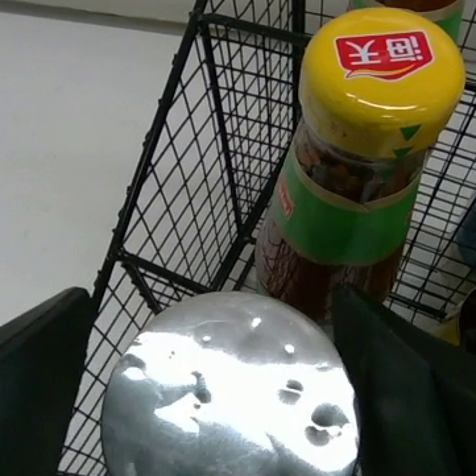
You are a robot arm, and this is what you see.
[INFO] the yellow cap near (383, 70)_width: 0.032 m
[INFO] distance from camera to the yellow cap near (383, 70): 0.104 m
[INFO] camera range to the white silver-lidded jar near (231, 426): 0.101 m
